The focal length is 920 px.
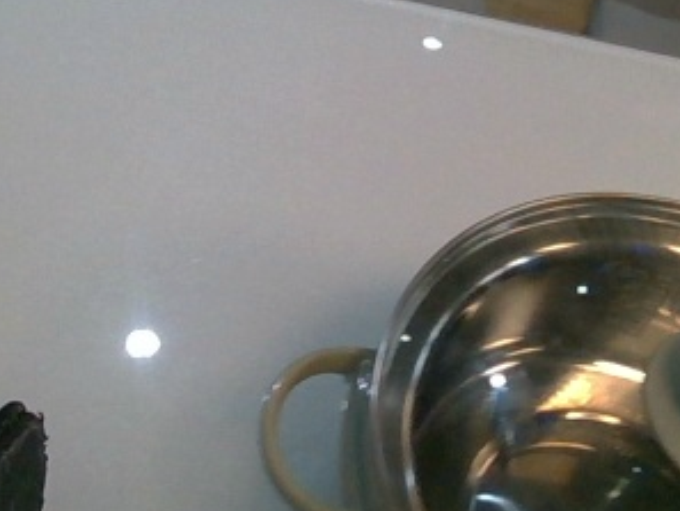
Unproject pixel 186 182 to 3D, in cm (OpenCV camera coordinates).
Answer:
(-9.6, -4.6, 57.3)

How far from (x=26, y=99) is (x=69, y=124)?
3.8 cm

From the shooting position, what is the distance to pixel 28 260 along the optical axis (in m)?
0.516

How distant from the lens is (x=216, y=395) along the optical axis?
18.57 inches

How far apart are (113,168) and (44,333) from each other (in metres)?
0.133

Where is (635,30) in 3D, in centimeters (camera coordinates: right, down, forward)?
(40.9, -31.1, 126.5)

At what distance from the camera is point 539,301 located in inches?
15.08

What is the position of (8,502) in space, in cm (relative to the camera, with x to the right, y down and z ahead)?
(-3.3, 2.5, 9.1)

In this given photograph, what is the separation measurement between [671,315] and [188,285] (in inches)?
10.19

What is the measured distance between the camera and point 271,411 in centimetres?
33.0

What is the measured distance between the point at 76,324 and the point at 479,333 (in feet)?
0.755

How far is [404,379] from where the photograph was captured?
326 mm

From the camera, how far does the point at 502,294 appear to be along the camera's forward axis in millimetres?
371

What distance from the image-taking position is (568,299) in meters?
0.388

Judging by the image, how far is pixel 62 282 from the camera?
508 mm

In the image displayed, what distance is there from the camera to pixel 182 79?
63.7cm

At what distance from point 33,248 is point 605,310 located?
31.8 cm
